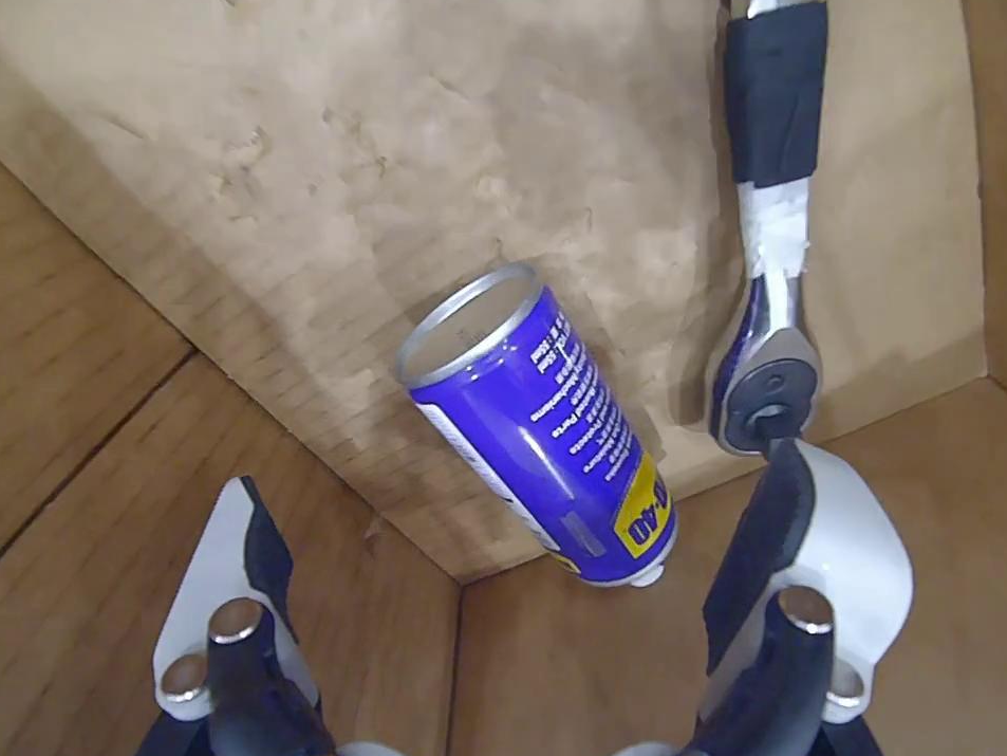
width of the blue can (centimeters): 4
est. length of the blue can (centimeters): 10
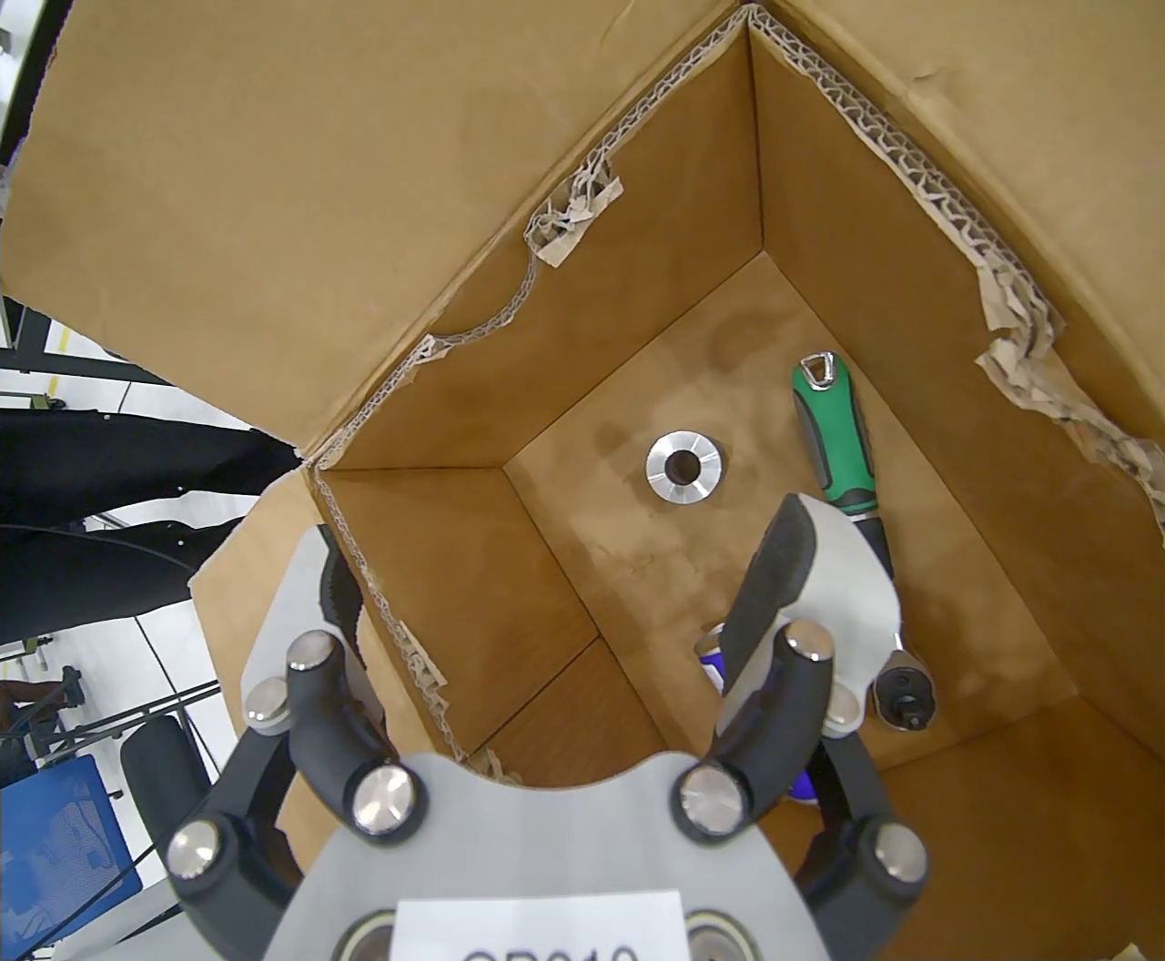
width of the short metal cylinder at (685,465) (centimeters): 4
